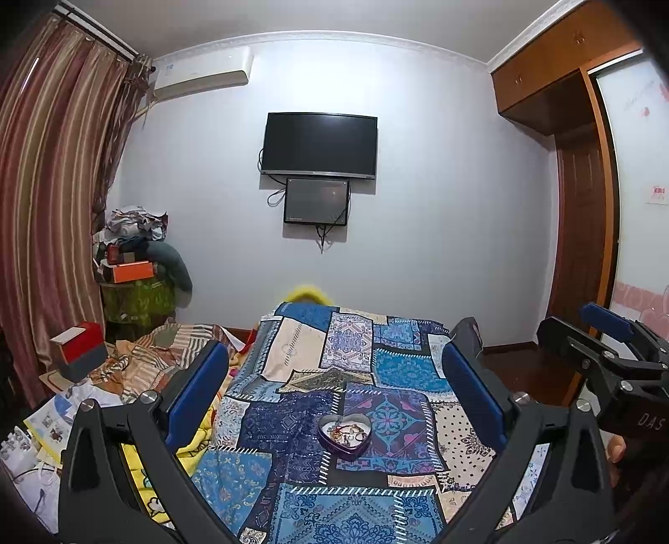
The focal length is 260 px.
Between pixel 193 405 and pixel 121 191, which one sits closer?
pixel 193 405

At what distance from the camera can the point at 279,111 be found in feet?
4.93

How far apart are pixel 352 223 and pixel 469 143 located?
109.7cm

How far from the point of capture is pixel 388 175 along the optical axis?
1593 mm

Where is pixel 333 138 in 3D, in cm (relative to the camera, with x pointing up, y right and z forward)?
(82.4, -1.5, 147.7)

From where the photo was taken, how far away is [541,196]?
163.0cm

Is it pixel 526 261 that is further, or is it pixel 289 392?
pixel 526 261

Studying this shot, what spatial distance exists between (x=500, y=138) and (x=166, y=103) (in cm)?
273.2

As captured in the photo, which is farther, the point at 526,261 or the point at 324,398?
the point at 526,261

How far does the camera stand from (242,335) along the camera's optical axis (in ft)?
3.54

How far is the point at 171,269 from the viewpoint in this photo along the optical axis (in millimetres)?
1467

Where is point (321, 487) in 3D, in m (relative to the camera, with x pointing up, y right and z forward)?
(-0.334, -0.022, 0.288)

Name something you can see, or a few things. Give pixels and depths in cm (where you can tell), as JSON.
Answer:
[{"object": "red box", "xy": [79, 352]}, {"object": "patchwork blanket", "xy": [397, 368], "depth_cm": 78.9}, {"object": "purple heart-shaped tin", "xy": [344, 435], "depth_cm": 38.8}, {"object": "TV", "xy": [319, 144], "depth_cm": 148.1}, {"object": "cluttered green stand", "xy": [138, 288], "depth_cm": 120.0}]

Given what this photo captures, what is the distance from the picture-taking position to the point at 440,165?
5.201 ft

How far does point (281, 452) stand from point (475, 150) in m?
2.05

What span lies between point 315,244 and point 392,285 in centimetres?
58.6

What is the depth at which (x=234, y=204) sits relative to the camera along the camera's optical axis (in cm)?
159.7

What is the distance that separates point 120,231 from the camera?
123.8cm
